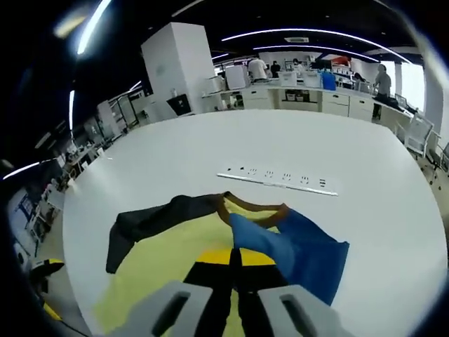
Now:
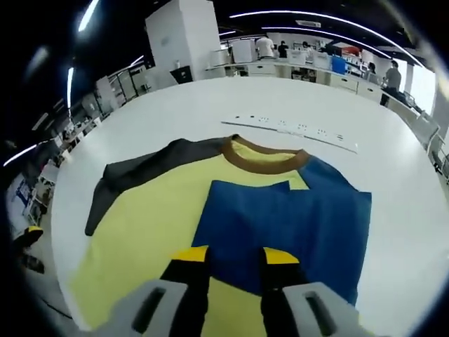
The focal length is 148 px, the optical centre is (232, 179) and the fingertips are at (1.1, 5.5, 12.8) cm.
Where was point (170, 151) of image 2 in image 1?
[173, 207]
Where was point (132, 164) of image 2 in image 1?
[142, 216]
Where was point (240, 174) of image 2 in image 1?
[231, 231]
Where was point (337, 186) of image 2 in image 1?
[313, 237]
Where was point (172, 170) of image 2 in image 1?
[176, 226]
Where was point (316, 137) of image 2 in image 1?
[299, 186]
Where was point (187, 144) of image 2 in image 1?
[187, 200]
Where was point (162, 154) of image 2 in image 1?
[166, 209]
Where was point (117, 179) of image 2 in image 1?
[130, 229]
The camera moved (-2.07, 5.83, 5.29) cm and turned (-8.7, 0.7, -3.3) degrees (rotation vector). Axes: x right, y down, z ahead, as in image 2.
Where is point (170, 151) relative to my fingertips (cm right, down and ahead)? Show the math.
Same point in image 1: (173, 207)
Lens distortion: too large to triangulate
Depth by eye ≈ 25.6 cm
Right of the camera ≈ -11.6 cm
Down from the camera ≈ -5.3 cm
Offset = (right, down, depth) - fingertips = (-11.6, -5.3, 25.6) - (1.1, 5.5, 12.8) = (-12.7, -10.8, 12.8) cm
Between the fingers? no
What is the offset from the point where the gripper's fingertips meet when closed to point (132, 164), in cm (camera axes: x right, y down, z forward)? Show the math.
Same point in image 1: (142, 216)
Lens distortion: too large to triangulate
Depth by eye ≈ 23.6 cm
Right of the camera ≈ -19.1 cm
Down from the camera ≈ -2.9 cm
Offset = (right, down, depth) - fingertips = (-19.1, -2.9, 23.6) - (1.1, 5.5, 12.8) = (-20.2, -8.4, 10.8) cm
Between the fingers? no
